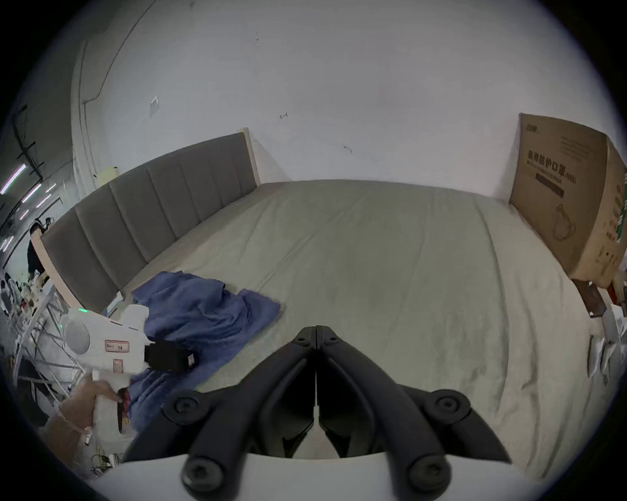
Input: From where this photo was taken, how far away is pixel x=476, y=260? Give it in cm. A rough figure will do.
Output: 34 cm
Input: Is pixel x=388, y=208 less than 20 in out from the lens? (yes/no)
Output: No
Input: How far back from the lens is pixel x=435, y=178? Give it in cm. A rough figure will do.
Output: 74 cm
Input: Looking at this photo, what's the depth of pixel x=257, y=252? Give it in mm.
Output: 485 mm
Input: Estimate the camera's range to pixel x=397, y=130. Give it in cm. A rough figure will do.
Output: 69 cm
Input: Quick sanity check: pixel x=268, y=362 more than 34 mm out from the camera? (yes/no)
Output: Yes
